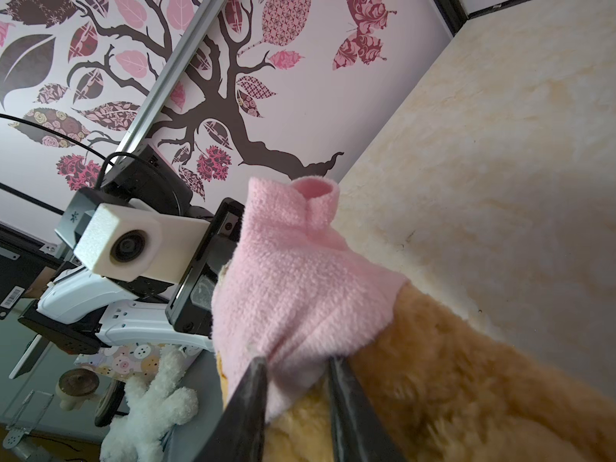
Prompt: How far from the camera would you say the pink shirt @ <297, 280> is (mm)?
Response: Maybe 99 millimetres.

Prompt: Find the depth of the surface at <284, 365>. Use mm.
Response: Roughly 94 millimetres from the viewpoint.

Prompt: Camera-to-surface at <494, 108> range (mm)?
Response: It's 421 millimetres away.

